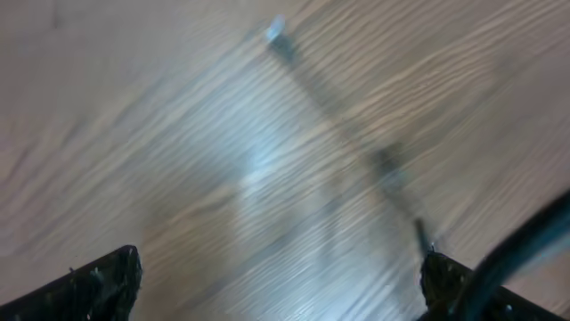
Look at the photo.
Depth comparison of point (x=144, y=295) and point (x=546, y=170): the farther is point (x=546, y=170).
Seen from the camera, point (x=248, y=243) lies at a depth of 28.2 centimeters.
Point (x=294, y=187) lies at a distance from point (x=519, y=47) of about 34.1 centimeters.
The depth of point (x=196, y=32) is 28.5 centimeters.
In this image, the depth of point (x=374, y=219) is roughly 31.0 centimeters.
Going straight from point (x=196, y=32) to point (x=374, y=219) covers 26.5 centimeters.
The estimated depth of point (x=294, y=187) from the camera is 29.5 centimeters.
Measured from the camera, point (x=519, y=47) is 36.2 centimeters away.
